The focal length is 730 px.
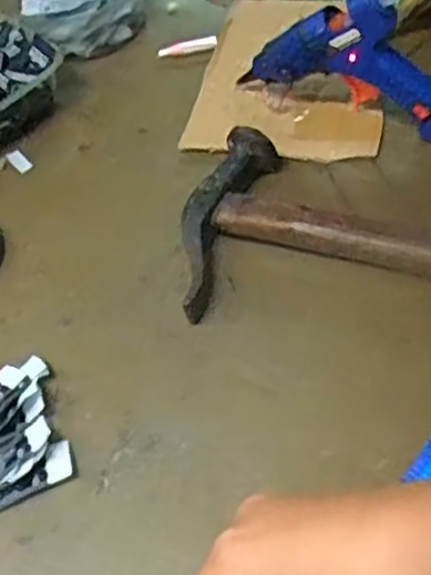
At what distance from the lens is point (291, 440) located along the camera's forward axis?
34.8 cm

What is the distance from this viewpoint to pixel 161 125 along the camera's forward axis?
1.611 feet

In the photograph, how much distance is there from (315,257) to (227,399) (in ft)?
0.309

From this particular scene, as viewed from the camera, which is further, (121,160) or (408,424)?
(121,160)

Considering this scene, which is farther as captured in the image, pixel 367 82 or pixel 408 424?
pixel 367 82

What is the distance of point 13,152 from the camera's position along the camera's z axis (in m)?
0.489

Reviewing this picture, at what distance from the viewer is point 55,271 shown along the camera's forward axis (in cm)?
43.4

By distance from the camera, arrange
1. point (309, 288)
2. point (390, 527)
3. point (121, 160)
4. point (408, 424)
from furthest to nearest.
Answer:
point (121, 160) > point (309, 288) > point (408, 424) > point (390, 527)

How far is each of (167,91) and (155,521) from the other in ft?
0.965

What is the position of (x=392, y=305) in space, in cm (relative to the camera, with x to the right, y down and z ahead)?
(9.4, 0.9, 38.1)

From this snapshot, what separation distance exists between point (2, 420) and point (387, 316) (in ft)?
0.643

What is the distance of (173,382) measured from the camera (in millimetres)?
376

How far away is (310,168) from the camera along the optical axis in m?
0.446

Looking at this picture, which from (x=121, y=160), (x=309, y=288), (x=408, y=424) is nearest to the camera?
(x=408, y=424)

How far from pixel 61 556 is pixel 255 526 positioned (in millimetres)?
111

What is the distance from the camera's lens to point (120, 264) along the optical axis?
1.413 ft

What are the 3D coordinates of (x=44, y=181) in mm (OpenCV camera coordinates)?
(-110, -70, 482)

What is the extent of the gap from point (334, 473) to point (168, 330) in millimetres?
116

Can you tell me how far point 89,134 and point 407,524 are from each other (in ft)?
1.125

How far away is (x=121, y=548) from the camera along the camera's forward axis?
336mm

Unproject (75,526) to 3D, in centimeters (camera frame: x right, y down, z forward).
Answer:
(-5.9, 10.3, 34.3)

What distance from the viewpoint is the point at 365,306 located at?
0.384 metres
